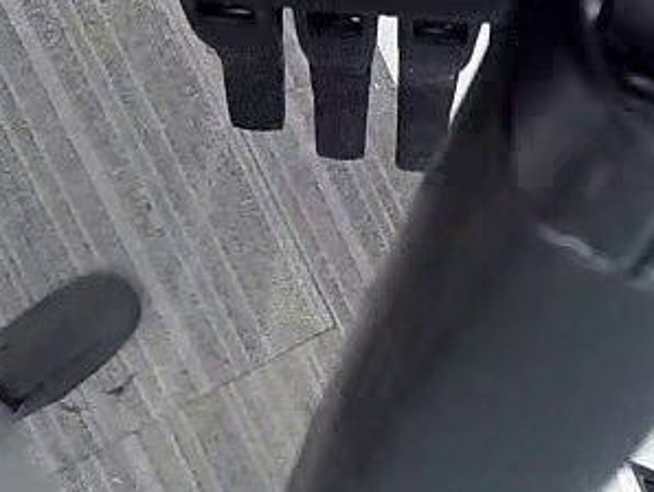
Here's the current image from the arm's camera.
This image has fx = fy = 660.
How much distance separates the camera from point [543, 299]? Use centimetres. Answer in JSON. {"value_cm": 5.7}
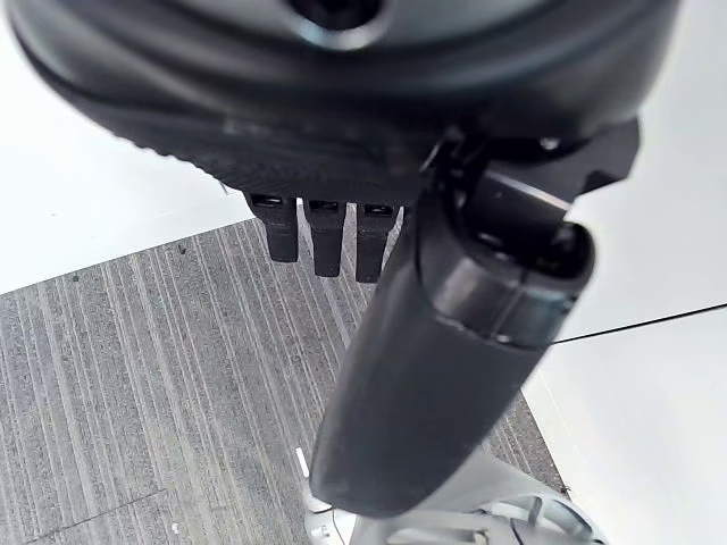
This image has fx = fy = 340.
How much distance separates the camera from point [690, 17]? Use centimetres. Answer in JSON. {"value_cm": 22.7}
